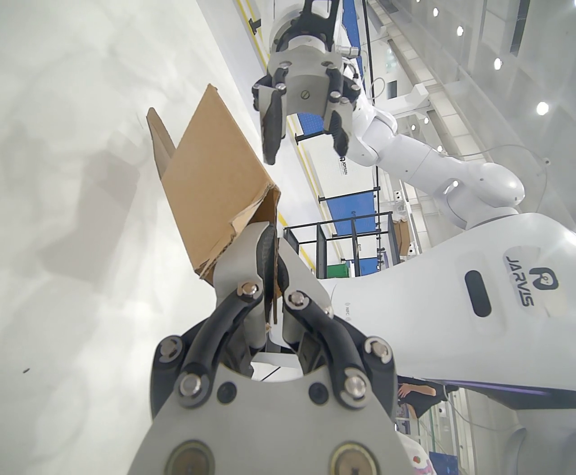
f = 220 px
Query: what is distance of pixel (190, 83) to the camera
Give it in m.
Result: It's roughly 0.360 m from the lens.
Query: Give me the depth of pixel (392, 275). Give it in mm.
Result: It's about 447 mm away.
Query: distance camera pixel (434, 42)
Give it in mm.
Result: It's about 4081 mm away.
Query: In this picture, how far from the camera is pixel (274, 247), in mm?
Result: Looks like 120 mm.
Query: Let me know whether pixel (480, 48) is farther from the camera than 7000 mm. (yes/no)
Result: No
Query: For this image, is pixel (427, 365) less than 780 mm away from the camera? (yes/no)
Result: Yes
